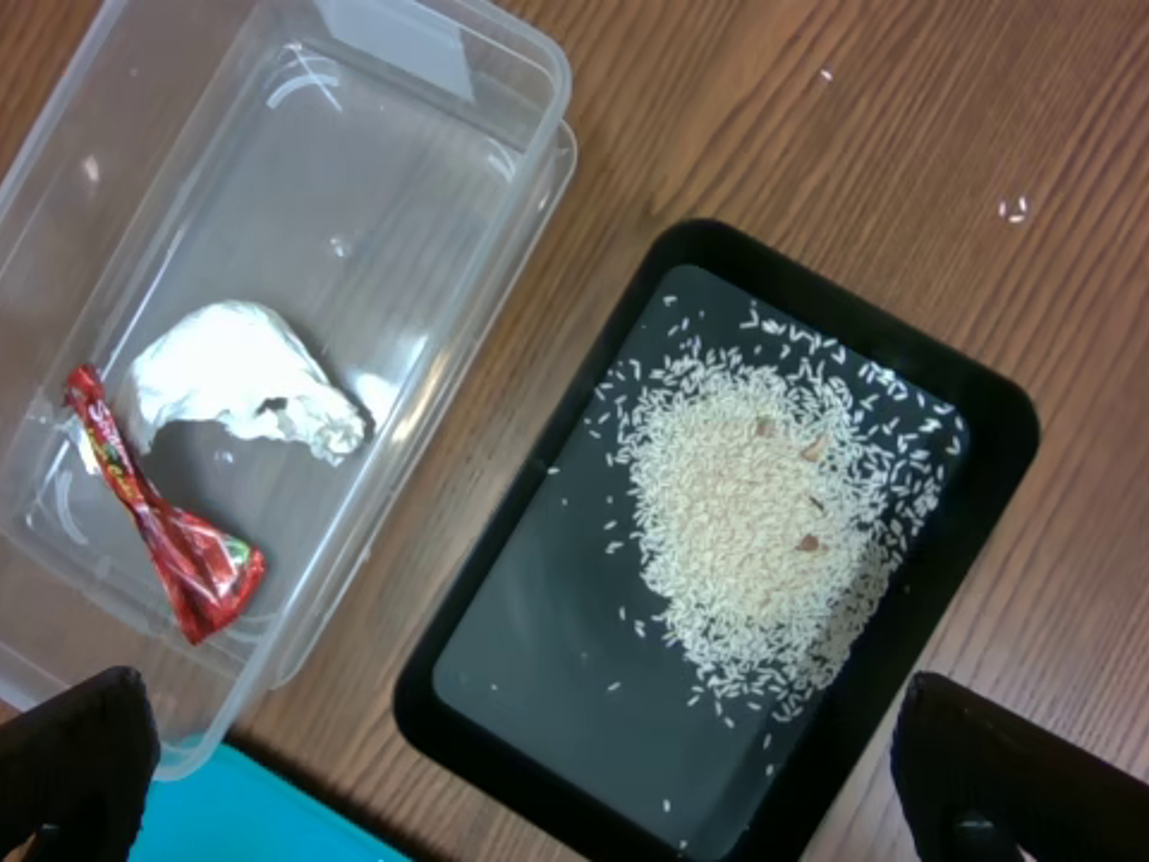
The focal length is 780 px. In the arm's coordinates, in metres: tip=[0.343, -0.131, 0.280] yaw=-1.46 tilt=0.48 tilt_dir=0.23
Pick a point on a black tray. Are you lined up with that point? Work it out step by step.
Black tray: at (539, 697)
Where the gripper would land: (559, 527)
Offset right in the image: about -0.009 m
Offset up in the image: about -0.082 m
Image right, in the arm's axes = (cos(yaw), sin(yaw)) = (cos(-1.46), sin(-1.46)) = (0.111, -0.994)
Image up, in the arm's axes = (-sin(yaw), cos(yaw)) = (0.994, 0.111)
Move = offset right * image right + offset up * image up = -0.009 * (0.111, -0.994) + (-0.082) * (0.994, 0.111) = (-0.083, 0.000) m
Goal = tip + move = (0.343, -0.131) + (-0.083, 0.000) = (0.260, -0.131) m
Distance to move = sqrt((-0.083)^2 + 0.000^2) = 0.083 m
Lined up (within 0.02 m)? 0.083 >= 0.02, so no
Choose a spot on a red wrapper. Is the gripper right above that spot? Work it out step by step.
Red wrapper: at (209, 563)
Where the gripper would land: (559, 527)
Offset right in the image: about -0.167 m
Offset up in the image: about -0.018 m
Image right, in the arm's axes = (cos(yaw), sin(yaw)) = (cos(-1.46), sin(-1.46)) = (0.111, -0.994)
Image up, in the arm's axes = (-sin(yaw), cos(yaw)) = (0.994, 0.111)
Move = offset right * image right + offset up * image up = -0.167 * (0.111, -0.994) + (-0.018) * (0.994, 0.111) = (-0.036, 0.164) m
Goal = tip + move = (0.343, -0.131) + (-0.036, 0.164) = (0.307, 0.033) m
Distance to move = sqrt((-0.036)^2 + 0.164^2) = 0.168 m
Lined up (within 0.02 m)? 0.168 >= 0.02, so no
